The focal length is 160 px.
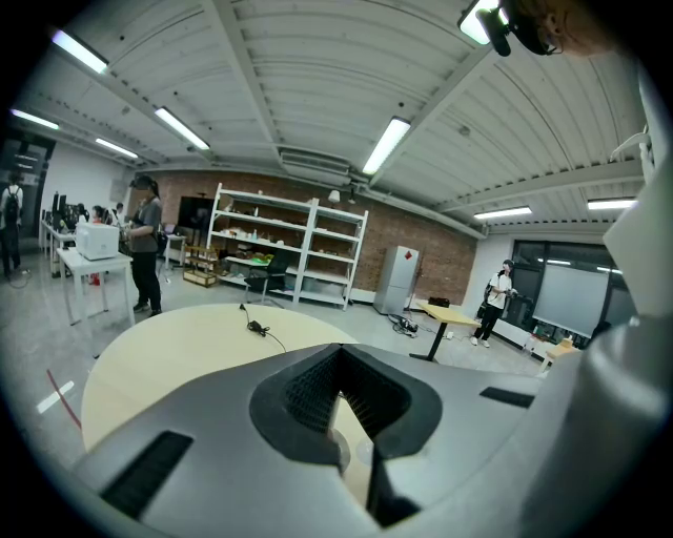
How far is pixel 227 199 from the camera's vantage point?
291.8cm

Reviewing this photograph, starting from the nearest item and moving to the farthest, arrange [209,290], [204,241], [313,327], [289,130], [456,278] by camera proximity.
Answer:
[313,327]
[289,130]
[209,290]
[204,241]
[456,278]

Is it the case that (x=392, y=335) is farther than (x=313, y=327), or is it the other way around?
(x=392, y=335)

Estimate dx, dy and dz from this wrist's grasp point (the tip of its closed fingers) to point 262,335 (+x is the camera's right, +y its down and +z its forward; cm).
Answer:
(-31.9, 23.1, 48.2)

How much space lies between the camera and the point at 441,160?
186.7 cm

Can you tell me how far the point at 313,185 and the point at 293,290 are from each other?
229.8 cm

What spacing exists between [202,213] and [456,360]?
17.486 feet

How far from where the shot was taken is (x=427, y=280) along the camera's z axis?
3847mm

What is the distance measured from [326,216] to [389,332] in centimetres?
258.2

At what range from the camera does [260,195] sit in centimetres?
258.5

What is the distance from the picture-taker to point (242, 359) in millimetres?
434

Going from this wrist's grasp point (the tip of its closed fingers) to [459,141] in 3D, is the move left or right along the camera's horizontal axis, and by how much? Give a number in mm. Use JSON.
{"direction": "right", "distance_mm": 1501}

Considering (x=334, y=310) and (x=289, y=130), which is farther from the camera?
(x=334, y=310)

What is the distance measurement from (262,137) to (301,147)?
82.8 cm

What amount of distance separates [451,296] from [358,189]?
3.924m

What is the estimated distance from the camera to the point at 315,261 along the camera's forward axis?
11.102 ft

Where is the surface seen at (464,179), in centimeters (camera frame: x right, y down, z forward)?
(217.0, -151.5, 208.2)

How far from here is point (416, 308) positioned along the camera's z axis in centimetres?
385.4

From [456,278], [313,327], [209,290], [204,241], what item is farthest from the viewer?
[456,278]

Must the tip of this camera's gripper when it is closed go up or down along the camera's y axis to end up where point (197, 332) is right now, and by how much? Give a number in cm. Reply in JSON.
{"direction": "down", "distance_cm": 19.9}

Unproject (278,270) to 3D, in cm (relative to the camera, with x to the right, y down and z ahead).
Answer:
(-91.2, 5.1, 235.1)

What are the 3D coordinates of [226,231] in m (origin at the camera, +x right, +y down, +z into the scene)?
(-2.142, -0.690, 2.669)

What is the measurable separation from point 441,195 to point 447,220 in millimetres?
635

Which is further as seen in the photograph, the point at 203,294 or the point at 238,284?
the point at 238,284

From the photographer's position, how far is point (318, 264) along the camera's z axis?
11.147ft

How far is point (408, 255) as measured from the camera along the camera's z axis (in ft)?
10.316

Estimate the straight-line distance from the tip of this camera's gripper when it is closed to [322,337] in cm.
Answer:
65.9
